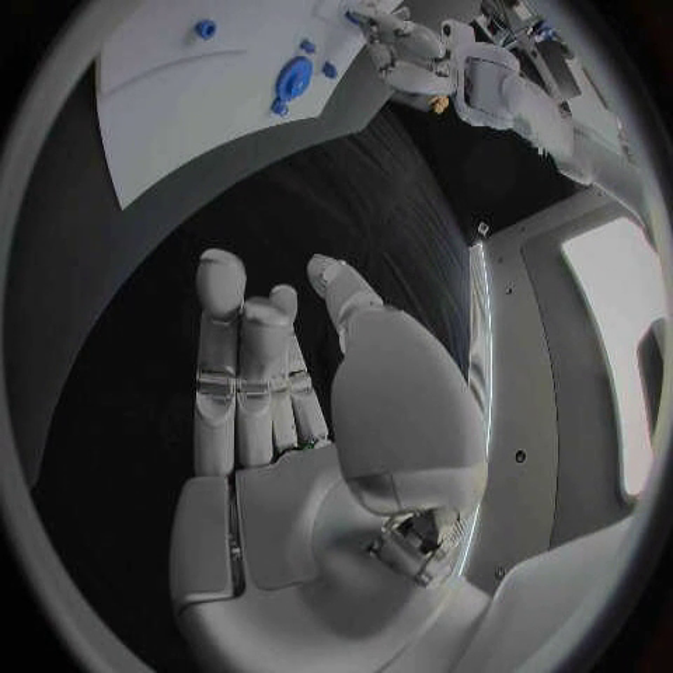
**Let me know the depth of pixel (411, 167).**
1585 millimeters

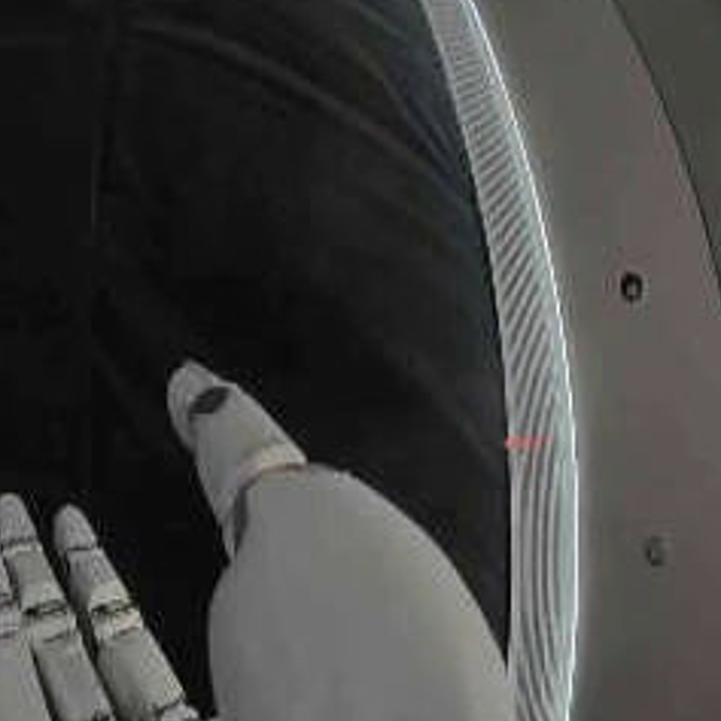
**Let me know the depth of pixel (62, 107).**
577 millimeters

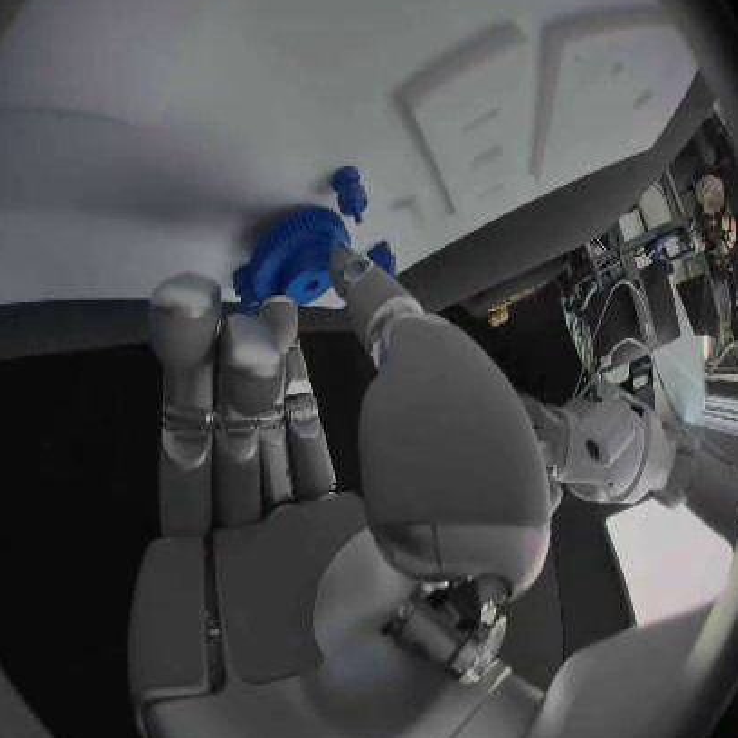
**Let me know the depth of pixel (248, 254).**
125 millimeters

